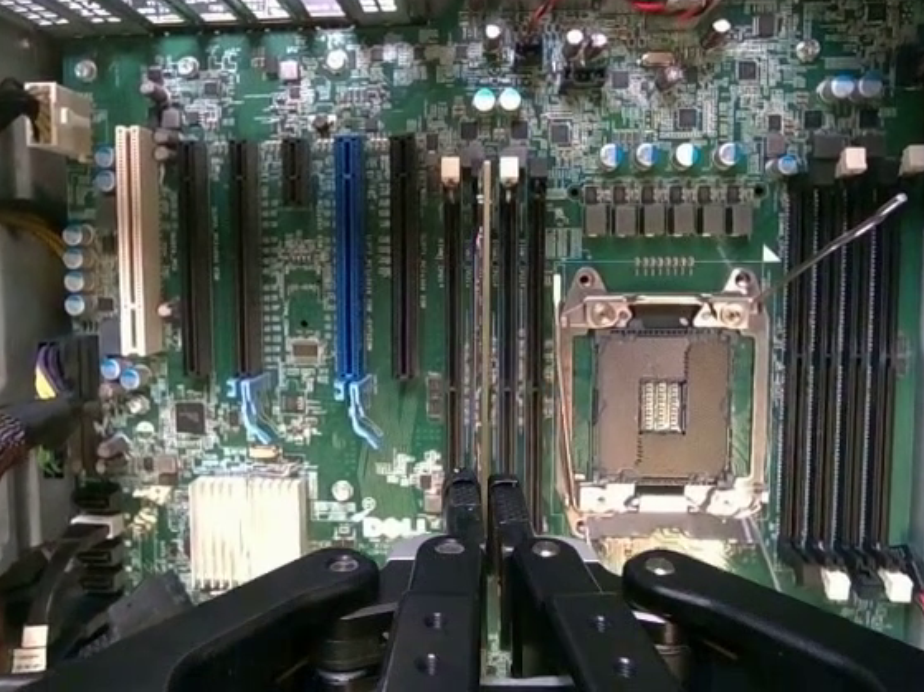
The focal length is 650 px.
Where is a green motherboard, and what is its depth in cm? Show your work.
Location: (663, 162)
Edges: (94, 287), (917, 301)
Size in pixels = √((917 - 94)² + (301 - 287)²) = 823 px
True size ≈ 31.0 cm
Distance from the camera = focal length · true size / size in pixels = 650 · 31.0 / 823 = 24.5 cm
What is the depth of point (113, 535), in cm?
25.7
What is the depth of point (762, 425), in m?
0.239
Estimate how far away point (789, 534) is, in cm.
23.6
